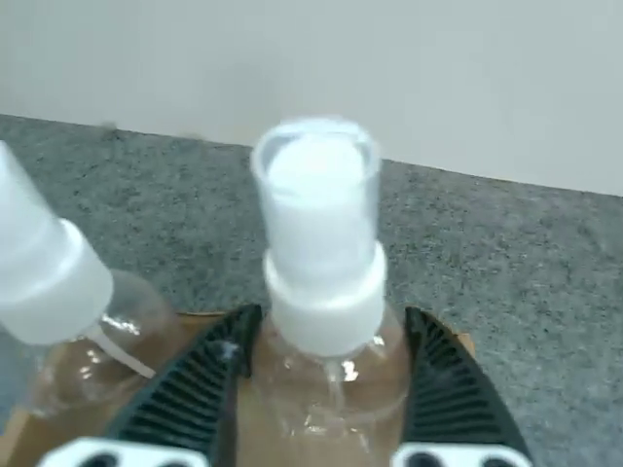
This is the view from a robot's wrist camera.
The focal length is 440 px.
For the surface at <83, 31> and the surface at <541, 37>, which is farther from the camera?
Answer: The surface at <83, 31>.
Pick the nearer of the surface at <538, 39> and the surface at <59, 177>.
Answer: The surface at <538, 39>.
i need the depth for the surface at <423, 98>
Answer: 249mm.
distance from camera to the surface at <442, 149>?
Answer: 271mm.
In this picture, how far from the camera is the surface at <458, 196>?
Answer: 264mm.
